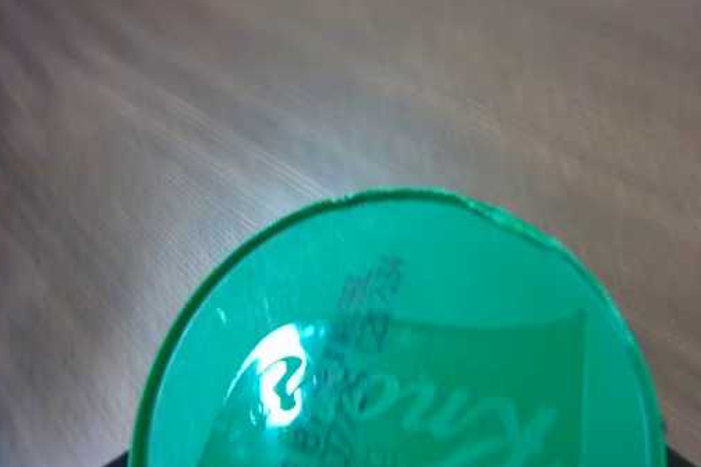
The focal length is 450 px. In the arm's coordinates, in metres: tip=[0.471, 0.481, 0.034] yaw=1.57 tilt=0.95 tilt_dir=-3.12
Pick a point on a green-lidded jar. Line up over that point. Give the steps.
Green-lidded jar: at (400, 358)
Spot straight below the gripper: (406, 411)
Error right in the image ~ 0.001 m
Error up in the image ~ 0.001 m
Image right, in the arm's axes = (cos(yaw), sin(yaw)) = (cos(1.57), sin(1.57)) = (0.001, 1.000)
Image up, in the arm's axes = (-sin(yaw), cos(yaw)) = (-1.000, 0.001)
Move = error right * image right + error up * image up = 0.001 * (0.001, 1.000) + 0.001 * (-1.000, 0.001) = (-0.001, 0.001) m
Goal = tip + move = (0.471, 0.481) + (-0.001, 0.001) = (0.470, 0.482) m
Length of the move = sqrt((-0.001)**2 + 0.001**2) = 0.001 m
Lined up already (within 0.02 m)? 0.001 < 0.02, so yes
